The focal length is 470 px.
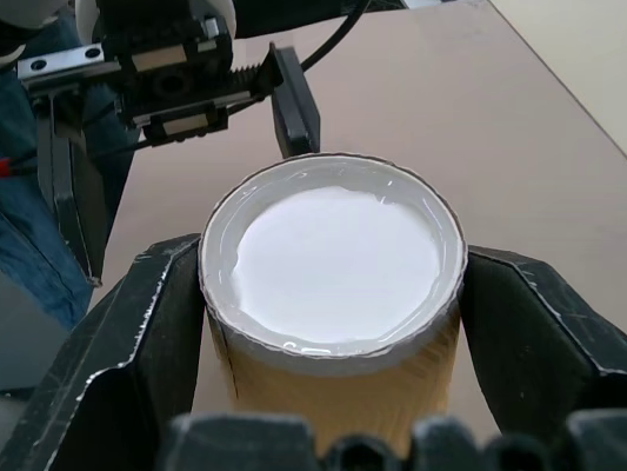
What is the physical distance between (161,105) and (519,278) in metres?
0.156

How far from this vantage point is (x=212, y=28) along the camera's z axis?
0.167 meters

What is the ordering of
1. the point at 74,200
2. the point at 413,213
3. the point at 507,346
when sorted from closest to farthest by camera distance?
the point at 507,346, the point at 413,213, the point at 74,200

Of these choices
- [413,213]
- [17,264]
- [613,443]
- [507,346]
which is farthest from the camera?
[17,264]

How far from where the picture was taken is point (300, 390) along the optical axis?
0.282ft

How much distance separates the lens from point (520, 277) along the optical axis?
77mm

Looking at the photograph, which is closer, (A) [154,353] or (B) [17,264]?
(A) [154,353]

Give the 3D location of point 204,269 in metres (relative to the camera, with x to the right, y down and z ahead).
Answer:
(-0.022, 0.007, 0.094)

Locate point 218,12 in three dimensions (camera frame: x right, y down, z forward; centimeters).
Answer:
(-3.6, -8.5, 17.3)

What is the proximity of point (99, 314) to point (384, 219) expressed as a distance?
0.062 m

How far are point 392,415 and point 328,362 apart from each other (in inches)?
0.84

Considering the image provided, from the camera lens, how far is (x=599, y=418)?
56 millimetres

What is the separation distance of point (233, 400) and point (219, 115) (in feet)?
0.443

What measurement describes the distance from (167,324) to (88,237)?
9.0 centimetres

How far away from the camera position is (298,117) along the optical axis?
0.543 feet

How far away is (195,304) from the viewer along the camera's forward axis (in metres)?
0.093

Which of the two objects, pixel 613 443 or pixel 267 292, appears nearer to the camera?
pixel 613 443

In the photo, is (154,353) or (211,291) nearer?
(154,353)

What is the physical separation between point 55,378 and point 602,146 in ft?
1.301

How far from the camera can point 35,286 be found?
84.4 cm

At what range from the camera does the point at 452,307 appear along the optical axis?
0.288 feet

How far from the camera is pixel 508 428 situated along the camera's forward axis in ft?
0.257

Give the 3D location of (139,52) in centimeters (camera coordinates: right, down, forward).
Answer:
(-6.2, -6.5, 16.2)
